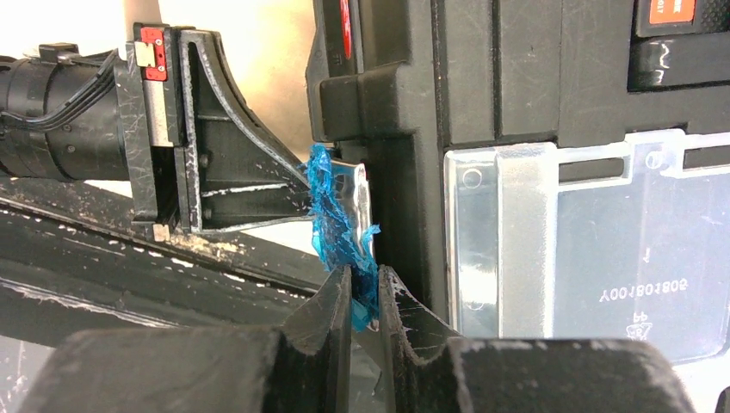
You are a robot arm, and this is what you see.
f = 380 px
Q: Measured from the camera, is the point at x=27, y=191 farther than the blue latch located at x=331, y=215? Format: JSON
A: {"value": true}
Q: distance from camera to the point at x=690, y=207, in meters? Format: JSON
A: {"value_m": 0.130}
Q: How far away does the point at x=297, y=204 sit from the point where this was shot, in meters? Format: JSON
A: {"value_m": 0.223}
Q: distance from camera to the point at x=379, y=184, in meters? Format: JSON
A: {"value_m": 0.152}
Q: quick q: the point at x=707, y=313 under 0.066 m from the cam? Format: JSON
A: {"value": false}
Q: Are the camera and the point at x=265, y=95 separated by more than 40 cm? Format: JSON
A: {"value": false}
